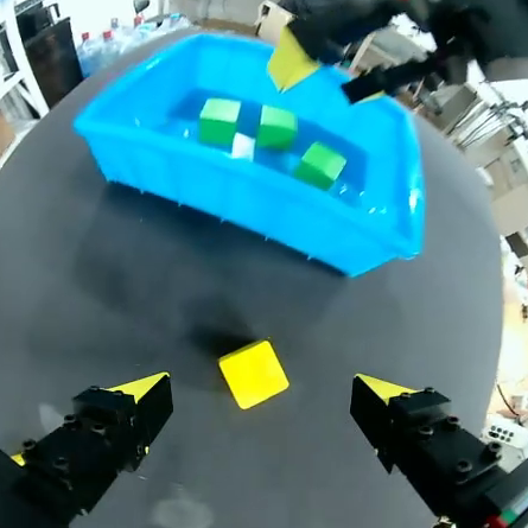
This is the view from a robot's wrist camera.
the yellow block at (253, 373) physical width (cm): 3.0
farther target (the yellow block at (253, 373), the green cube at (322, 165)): green cube
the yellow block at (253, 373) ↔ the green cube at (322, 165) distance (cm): 15.2
